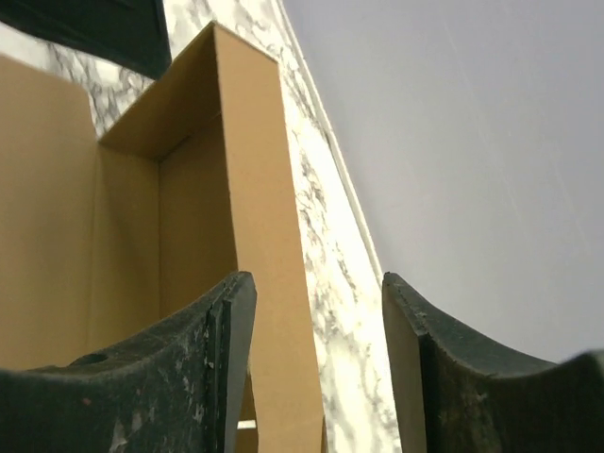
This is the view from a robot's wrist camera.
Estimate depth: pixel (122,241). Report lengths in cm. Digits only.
37.9
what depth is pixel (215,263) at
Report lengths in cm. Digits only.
34.3
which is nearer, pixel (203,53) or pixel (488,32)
pixel (203,53)
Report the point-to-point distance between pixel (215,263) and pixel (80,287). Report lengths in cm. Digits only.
10.9
